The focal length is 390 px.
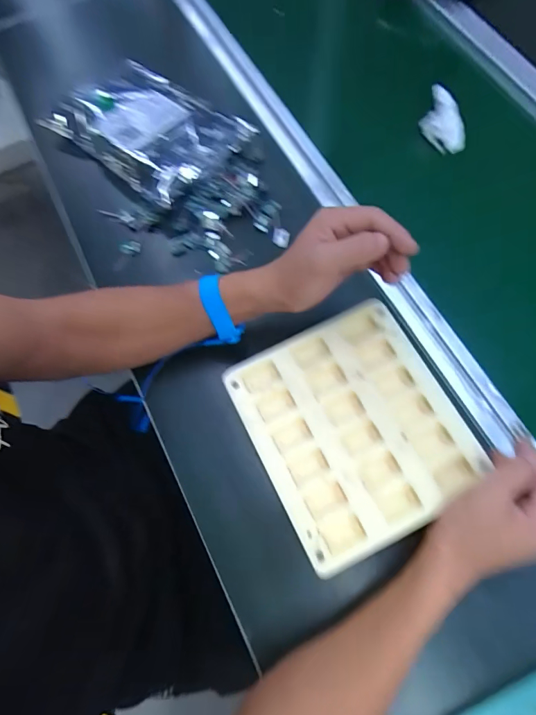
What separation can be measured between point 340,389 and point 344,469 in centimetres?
7.5

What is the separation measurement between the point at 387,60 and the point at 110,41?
0.71 m

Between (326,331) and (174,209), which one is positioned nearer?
(326,331)

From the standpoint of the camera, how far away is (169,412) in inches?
19.31

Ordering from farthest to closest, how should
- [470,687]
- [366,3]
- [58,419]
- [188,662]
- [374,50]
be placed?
[374,50] → [366,3] → [58,419] → [188,662] → [470,687]

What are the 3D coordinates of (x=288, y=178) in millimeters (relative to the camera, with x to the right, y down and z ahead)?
(28, -236, 534)

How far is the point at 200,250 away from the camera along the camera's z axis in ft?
1.62

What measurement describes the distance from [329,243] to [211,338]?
0.513ft

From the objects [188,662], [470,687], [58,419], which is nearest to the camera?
[470,687]

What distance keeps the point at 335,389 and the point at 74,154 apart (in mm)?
499

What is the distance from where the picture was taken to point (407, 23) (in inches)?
29.43

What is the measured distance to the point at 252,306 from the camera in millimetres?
379

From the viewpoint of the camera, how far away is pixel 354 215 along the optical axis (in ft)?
1.08

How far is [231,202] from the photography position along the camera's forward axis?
1.676 feet

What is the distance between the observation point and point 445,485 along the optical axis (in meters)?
0.33

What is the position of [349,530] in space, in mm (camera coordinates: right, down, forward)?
(70, 148, 324)

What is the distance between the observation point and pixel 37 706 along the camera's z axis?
0.25 metres

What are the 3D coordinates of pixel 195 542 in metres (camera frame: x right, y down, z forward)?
(-0.092, 0.241, 0.498)

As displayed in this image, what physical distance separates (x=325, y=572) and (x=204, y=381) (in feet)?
0.83

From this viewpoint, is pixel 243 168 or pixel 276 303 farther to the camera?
pixel 243 168

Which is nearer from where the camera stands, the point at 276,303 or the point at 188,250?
the point at 276,303

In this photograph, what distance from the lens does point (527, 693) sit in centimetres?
30.3

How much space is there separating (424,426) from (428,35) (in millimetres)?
789
